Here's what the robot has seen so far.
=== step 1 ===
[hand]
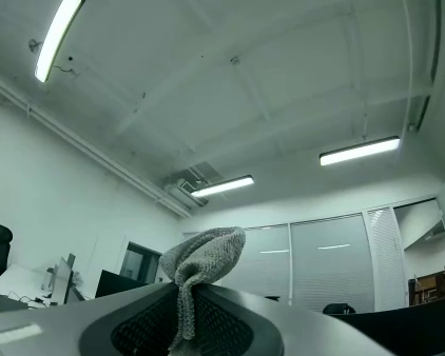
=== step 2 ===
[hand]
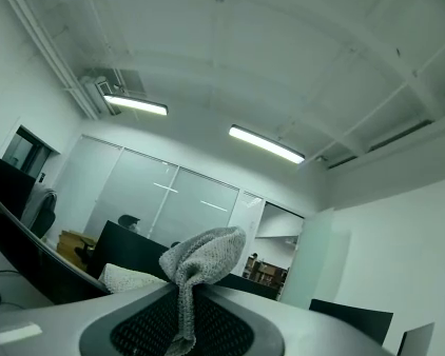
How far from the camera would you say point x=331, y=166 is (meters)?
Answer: 3.28 m
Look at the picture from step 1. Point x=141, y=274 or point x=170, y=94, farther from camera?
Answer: Point x=141, y=274
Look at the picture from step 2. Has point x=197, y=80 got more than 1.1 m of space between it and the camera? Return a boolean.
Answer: True
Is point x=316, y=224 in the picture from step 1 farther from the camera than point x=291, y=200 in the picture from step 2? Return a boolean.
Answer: False
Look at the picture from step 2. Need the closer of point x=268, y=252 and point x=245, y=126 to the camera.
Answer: Point x=268, y=252
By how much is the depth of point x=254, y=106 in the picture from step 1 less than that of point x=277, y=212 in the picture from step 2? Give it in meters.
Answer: 0.51 m
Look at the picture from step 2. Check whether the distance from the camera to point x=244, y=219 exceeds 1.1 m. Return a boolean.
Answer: True
